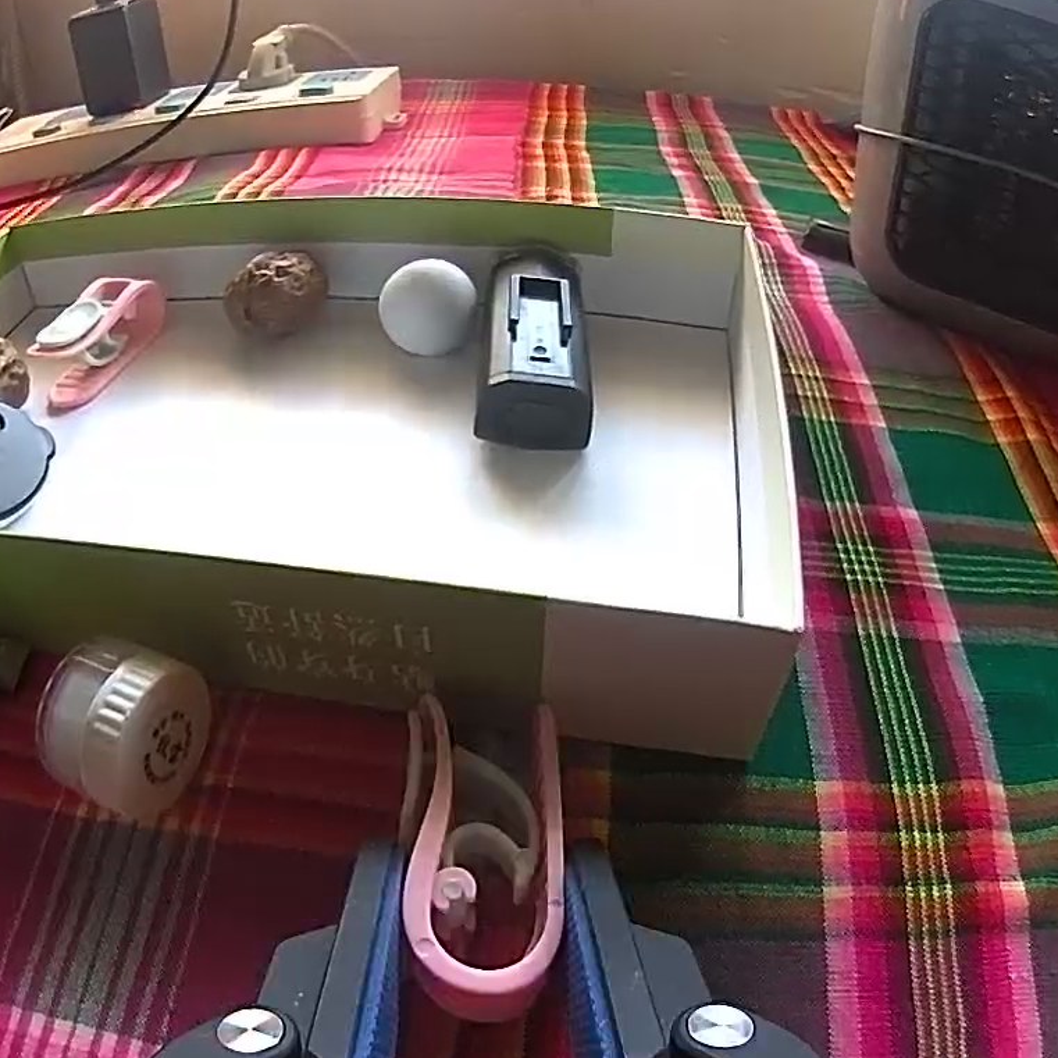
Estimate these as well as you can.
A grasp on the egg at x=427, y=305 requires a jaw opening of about 1.0 inches.
